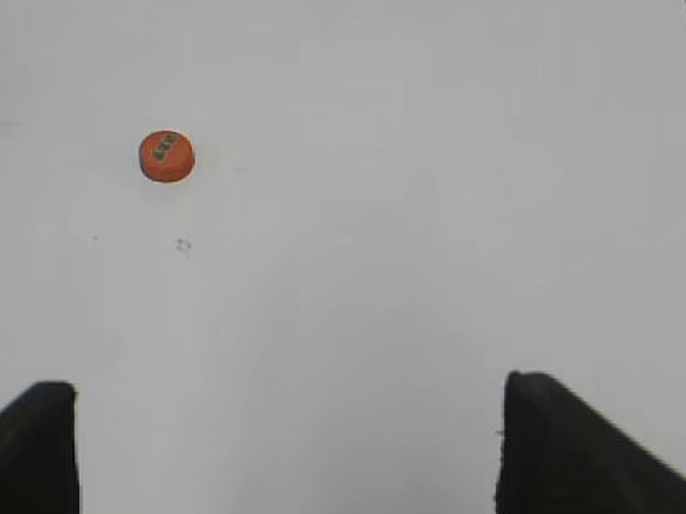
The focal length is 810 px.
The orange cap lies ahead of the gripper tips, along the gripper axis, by 31.4 cm.
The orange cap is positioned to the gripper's left.
